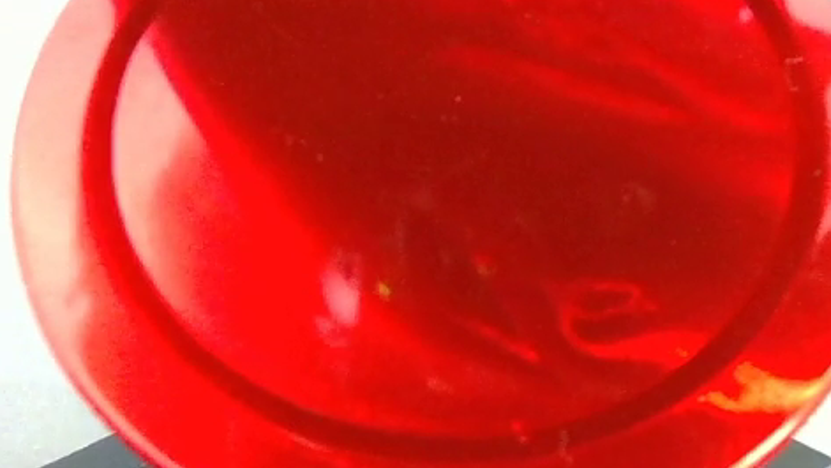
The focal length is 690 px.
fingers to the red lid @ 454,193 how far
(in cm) Looks like 10.0 centimeters.
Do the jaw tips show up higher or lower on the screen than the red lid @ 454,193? In the shot, the jaw tips appear lower than the red lid @ 454,193.
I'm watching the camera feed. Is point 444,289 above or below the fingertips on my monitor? Point 444,289 appears above the fingertips in the picture.
